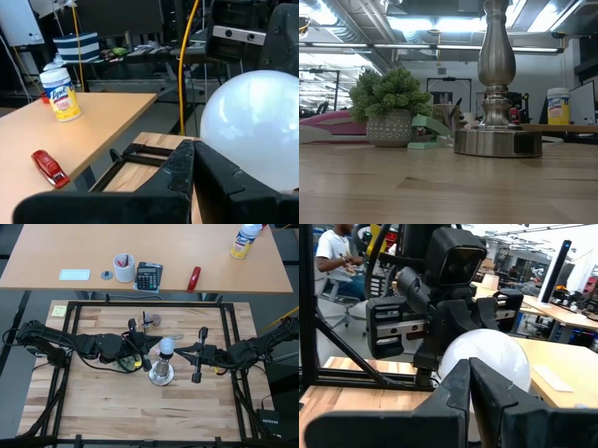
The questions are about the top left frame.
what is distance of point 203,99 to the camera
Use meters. I'd say 2.324 m.
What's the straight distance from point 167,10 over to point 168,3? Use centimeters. Just about 7.6 cm.
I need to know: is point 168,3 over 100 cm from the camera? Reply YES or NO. YES.
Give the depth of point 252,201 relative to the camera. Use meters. About 0.042 m from the camera.
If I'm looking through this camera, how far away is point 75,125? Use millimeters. I'd estimate 884 mm.
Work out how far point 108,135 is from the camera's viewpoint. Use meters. 0.778 m, roughly.
